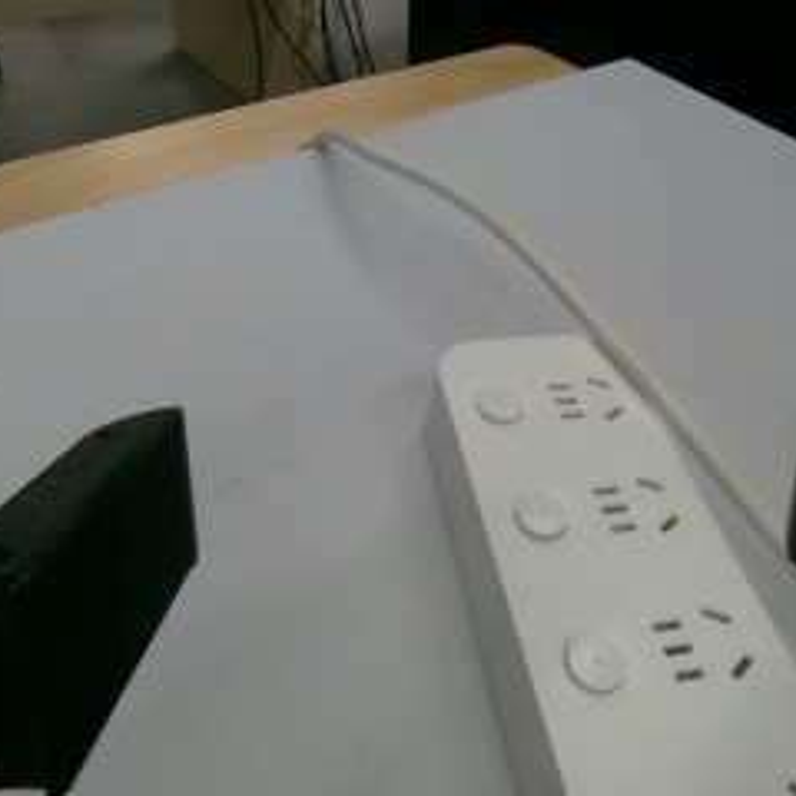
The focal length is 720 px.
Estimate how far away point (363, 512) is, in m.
0.229
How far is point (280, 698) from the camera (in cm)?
18.7
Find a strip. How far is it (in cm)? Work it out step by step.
Pixel: (608, 565)
Endpoints: (486, 665), (722, 537)
Apparent size = √((722 - 486)² + (665 - 537)²) = 268 px
Physical size ≈ 7.4 cm
Distance = focal length × physical size / apparent size = 720 × 7.4 / 268 = 19.9 cm
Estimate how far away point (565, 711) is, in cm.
16.2
